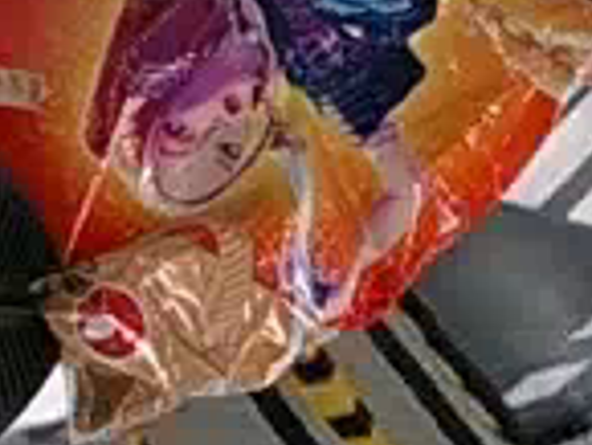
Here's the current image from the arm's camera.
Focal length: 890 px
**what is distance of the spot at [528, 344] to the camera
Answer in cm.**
Approx. 573 centimetres.

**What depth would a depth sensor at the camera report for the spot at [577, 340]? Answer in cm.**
Approx. 675 centimetres.

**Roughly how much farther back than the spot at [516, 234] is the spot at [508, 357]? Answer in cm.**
Approx. 192 centimetres.

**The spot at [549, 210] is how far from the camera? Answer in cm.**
Approx. 369 centimetres.

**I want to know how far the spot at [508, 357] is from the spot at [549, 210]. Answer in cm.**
Approx. 214 centimetres.

